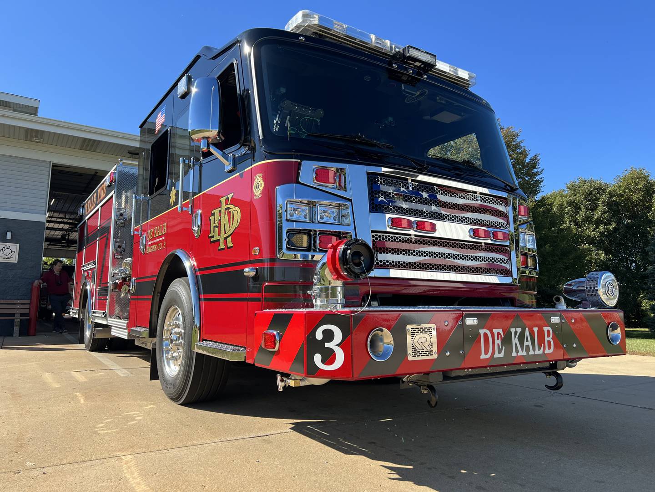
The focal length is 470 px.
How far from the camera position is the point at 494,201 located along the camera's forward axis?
138 inches

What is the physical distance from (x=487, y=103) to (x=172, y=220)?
116 inches

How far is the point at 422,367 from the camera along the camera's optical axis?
2322 mm

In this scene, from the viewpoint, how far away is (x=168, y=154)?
4.36 metres

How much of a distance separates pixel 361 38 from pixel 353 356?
2406 mm

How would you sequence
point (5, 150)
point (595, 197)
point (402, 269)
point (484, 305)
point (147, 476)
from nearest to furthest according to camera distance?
1. point (147, 476)
2. point (402, 269)
3. point (484, 305)
4. point (5, 150)
5. point (595, 197)

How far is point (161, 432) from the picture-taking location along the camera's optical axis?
3.12 metres

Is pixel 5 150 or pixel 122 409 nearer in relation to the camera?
pixel 122 409

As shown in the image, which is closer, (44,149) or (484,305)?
(484,305)

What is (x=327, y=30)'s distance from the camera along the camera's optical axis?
331cm

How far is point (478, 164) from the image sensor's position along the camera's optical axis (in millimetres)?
3803

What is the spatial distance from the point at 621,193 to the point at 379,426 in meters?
28.2

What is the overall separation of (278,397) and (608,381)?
4119mm

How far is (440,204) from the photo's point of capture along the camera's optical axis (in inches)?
125

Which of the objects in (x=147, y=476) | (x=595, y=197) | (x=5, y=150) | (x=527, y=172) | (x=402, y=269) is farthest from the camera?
(x=595, y=197)

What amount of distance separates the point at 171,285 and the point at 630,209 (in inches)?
1144

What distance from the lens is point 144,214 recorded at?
4.95 meters

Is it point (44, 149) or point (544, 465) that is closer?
point (544, 465)

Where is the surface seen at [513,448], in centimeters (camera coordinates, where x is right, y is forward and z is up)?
(117, 297, -128)

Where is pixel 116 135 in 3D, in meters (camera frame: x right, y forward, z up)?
(-5.20, 11.59, 2.73)

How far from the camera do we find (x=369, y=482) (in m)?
2.38

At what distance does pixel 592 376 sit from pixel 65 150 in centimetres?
1229

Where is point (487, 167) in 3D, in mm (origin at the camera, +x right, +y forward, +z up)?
(1303, 3836, 636)
